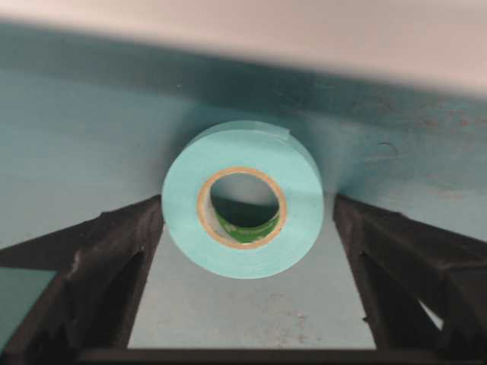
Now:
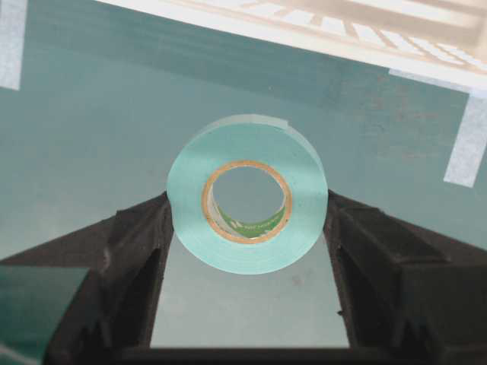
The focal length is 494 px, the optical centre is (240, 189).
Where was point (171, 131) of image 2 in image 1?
[17, 171]
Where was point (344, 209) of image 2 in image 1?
on the gripper
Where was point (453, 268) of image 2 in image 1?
on the gripper
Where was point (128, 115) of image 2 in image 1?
out of view
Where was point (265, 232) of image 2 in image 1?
moved
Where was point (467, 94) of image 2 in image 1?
out of view
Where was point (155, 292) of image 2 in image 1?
on the gripper
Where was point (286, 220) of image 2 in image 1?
moved
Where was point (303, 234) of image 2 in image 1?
moved
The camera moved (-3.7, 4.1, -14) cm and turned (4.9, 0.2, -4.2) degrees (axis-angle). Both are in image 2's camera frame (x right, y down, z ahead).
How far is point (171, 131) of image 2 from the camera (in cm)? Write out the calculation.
Match in image 1: (17, 171)
Lens distortion: small
With the camera's turn undone = (17, 171) rotated by (-4.9, -0.2, 4.2) degrees = (15, 197)
Parallax in x = 15 − 171 = -156 px
Pixels from centre = 15 − 240 = -225 px
Depth = (focal length × move right − pixels from centre × move ahead) / parallax = (494 × (-3.7) − (-225) × (-14)) / (-156) = (-1827.8 − 3150) / (-156) = -4977.8 / (-156) = 31.9 cm
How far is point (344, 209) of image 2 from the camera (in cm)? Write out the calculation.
Match in image 1: it moves with the camera, so can't triangulate
Estimated depth ≈ 13.3 cm
